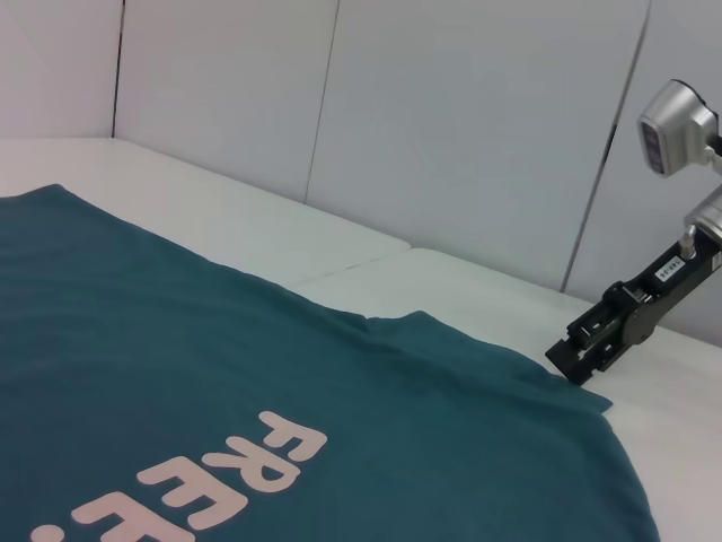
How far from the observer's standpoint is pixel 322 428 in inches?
17.08

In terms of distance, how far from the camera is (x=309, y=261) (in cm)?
76.3

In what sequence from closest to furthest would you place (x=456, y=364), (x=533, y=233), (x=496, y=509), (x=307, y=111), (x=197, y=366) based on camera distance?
1. (x=496, y=509)
2. (x=197, y=366)
3. (x=456, y=364)
4. (x=533, y=233)
5. (x=307, y=111)

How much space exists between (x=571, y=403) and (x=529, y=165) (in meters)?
0.405

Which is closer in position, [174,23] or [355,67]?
[355,67]

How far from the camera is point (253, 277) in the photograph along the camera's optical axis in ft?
2.126

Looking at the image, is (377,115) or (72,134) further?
(72,134)

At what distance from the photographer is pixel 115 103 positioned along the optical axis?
3.790 feet

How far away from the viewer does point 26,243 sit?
0.627m

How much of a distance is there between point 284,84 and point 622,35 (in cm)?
45.7

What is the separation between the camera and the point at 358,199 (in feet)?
3.192

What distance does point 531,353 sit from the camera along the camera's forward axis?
25.03 inches

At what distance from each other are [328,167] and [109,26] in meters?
0.437

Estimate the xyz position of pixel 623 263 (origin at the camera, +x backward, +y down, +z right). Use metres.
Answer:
(-0.809, -0.014, 0.315)

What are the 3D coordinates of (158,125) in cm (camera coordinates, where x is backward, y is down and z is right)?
(-112.7, -24.4, -31.8)

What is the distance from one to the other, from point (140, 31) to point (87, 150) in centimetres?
22.0

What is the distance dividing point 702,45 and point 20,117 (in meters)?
0.903

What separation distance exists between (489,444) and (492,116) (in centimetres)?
51.7

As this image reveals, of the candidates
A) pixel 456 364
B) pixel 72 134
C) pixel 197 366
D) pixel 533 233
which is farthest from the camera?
pixel 72 134

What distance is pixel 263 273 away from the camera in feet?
2.273

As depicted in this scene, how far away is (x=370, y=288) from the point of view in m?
0.718

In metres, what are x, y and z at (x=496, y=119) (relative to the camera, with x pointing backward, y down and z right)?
(-0.857, -0.195, 0.178)
